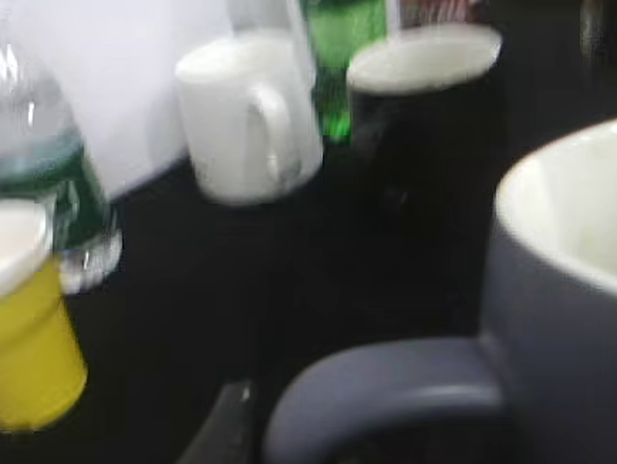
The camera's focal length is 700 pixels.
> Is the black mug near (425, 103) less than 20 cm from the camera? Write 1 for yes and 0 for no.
0
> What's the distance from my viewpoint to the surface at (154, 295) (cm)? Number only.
37.4
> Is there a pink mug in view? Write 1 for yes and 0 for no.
0
